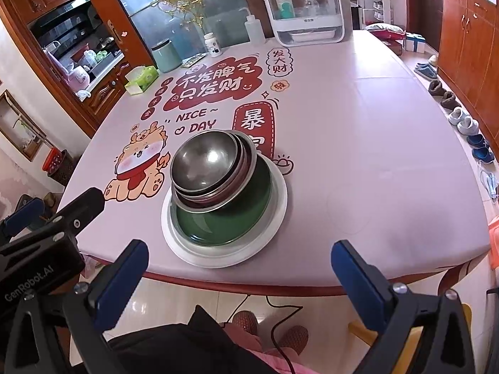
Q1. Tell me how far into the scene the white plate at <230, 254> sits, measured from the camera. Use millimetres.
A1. about 296 mm

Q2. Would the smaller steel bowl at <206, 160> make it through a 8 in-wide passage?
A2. yes

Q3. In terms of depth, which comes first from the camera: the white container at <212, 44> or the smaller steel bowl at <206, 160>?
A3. the smaller steel bowl

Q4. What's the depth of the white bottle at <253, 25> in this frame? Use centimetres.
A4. about 66.5 cm

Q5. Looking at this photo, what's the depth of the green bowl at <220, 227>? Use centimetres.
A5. about 30.9 cm

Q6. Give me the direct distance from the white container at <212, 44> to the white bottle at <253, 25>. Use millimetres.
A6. about 178 mm

